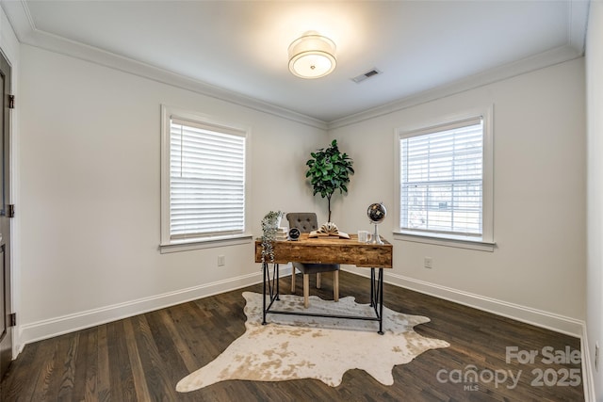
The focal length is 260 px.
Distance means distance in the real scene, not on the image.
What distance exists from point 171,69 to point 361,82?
2111 mm

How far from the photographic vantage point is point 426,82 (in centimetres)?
303

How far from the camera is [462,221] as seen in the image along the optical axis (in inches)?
120

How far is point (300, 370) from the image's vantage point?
1.83 metres

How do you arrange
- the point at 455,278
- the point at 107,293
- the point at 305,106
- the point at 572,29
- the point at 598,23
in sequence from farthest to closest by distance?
1. the point at 305,106
2. the point at 455,278
3. the point at 107,293
4. the point at 572,29
5. the point at 598,23

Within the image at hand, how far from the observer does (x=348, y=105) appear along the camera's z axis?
12.4ft

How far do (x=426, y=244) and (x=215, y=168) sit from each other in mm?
2896

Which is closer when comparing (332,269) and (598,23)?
(598,23)

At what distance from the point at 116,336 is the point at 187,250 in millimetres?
1029

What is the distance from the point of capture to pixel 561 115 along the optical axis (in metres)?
2.38

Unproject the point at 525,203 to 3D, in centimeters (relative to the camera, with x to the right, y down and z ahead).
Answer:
(224, 3, 258)

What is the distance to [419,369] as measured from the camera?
1.85 meters

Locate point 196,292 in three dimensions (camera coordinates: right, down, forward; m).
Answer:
(-1.27, 1.10, 3.10)

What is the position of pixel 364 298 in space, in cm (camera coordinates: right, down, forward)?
(76, 119, 313)

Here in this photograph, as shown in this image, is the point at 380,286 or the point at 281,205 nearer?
the point at 380,286

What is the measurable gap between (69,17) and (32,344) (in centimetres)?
264

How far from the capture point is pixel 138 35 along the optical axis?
7.18 ft

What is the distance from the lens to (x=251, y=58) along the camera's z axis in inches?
99.6

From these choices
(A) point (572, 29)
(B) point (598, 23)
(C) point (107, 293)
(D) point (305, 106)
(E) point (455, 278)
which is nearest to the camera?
(B) point (598, 23)

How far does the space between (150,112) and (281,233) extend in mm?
1933

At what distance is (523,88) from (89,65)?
13.9 ft

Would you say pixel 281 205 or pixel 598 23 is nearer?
pixel 598 23

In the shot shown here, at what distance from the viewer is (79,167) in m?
2.37
